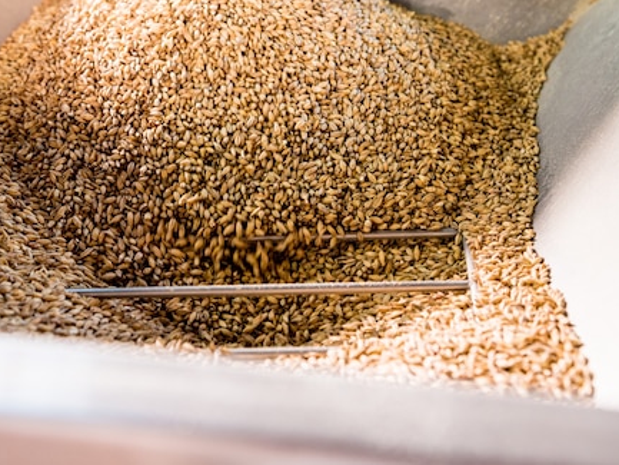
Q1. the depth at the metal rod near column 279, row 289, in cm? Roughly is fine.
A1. 62cm.

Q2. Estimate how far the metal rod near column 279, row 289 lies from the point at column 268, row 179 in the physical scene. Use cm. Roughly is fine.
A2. 8cm.

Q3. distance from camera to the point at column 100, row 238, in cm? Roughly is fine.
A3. 66cm.

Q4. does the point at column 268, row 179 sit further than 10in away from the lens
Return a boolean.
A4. True

